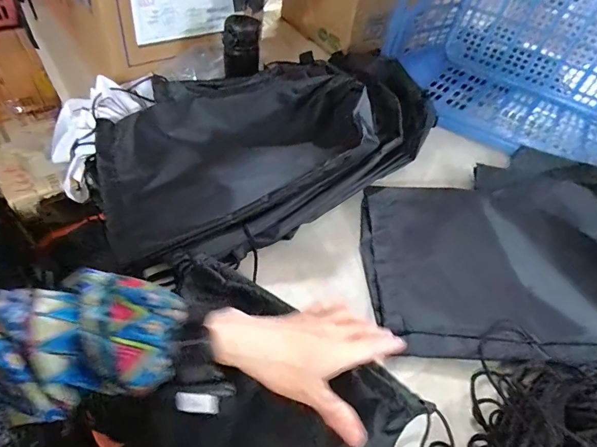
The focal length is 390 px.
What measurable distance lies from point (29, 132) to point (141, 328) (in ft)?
3.298

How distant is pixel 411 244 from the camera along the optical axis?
1.822 feet

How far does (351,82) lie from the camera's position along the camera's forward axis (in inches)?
25.62

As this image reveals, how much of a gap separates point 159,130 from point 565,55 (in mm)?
838

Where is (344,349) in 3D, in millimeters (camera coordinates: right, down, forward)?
(39, 111, 348)

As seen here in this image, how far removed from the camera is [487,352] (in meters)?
0.462

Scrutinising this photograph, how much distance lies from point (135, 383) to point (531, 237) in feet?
1.797

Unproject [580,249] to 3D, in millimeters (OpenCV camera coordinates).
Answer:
(392, 37, 578)

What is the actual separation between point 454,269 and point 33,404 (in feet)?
1.563

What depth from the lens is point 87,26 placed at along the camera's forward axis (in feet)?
3.451

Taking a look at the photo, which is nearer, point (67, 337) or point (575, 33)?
point (67, 337)

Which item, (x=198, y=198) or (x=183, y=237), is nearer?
(x=183, y=237)

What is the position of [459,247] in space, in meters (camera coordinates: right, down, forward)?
(0.218, 0.033, 0.553)

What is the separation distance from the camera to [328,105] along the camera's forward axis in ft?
2.143

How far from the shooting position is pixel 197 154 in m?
0.594

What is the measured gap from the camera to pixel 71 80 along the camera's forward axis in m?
1.225

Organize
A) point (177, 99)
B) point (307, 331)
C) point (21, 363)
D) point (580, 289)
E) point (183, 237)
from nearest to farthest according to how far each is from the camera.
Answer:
point (21, 363) < point (307, 331) < point (183, 237) < point (580, 289) < point (177, 99)

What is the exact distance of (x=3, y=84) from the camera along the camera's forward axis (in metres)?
1.016

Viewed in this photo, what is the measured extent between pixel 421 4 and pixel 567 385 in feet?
2.348

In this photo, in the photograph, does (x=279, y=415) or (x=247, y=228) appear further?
(x=247, y=228)

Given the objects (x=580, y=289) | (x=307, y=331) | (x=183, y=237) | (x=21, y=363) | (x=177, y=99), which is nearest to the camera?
(x=21, y=363)

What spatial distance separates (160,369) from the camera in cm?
29.9

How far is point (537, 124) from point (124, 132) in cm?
80.3
